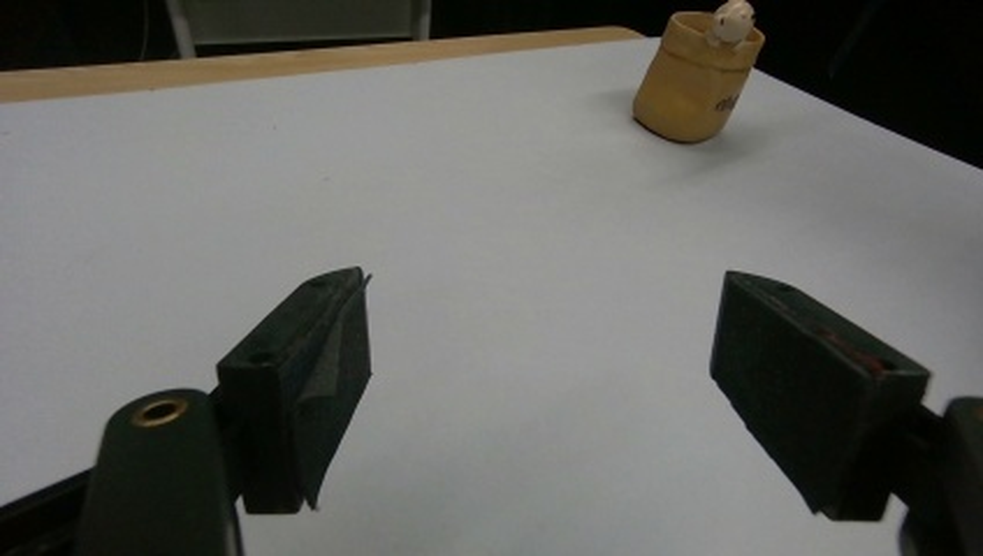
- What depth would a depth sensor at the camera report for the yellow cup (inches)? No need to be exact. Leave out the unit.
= 15
